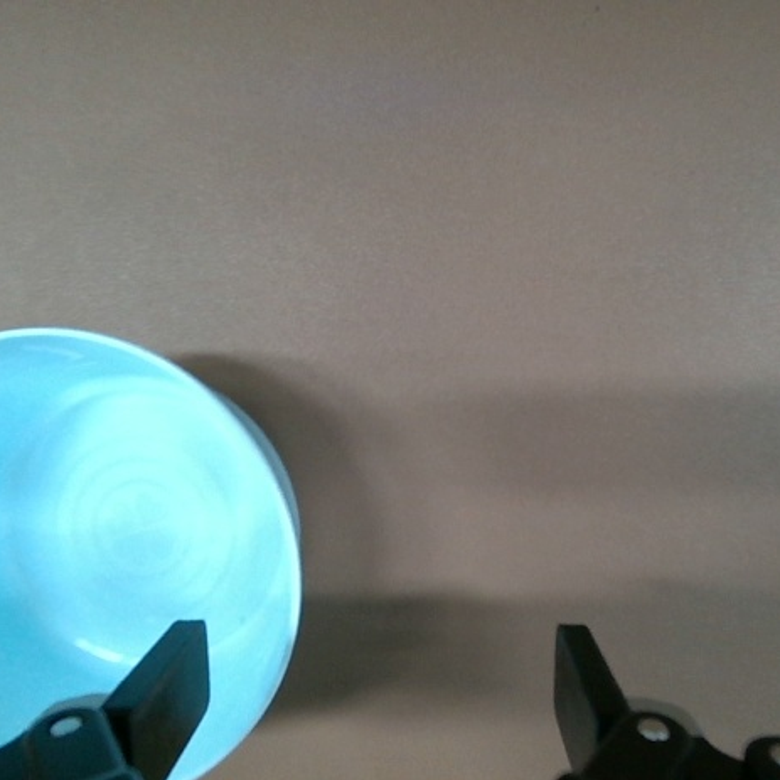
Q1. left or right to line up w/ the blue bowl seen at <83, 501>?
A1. left

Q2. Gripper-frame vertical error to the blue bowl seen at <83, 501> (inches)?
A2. up 1.1

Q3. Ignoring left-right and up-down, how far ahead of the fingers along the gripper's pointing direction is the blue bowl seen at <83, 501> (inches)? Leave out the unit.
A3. 1.4

